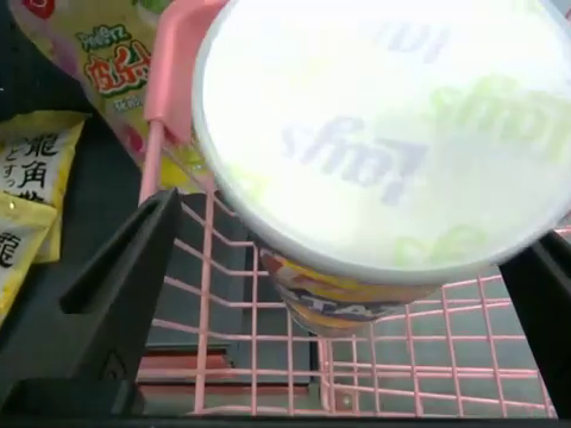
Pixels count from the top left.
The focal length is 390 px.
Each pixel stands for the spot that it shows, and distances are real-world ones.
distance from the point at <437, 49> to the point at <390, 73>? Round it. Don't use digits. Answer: One centimetre.
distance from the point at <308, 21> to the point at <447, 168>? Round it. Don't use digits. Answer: Four centimetres.
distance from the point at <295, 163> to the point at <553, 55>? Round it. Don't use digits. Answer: Five centimetres.
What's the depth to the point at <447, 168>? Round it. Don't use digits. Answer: Six centimetres.
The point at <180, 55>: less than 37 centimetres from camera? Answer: Yes.
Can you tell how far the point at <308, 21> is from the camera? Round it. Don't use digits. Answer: Seven centimetres.
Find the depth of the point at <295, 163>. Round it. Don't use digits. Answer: Six centimetres.
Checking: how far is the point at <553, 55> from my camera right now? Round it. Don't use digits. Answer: Seven centimetres.
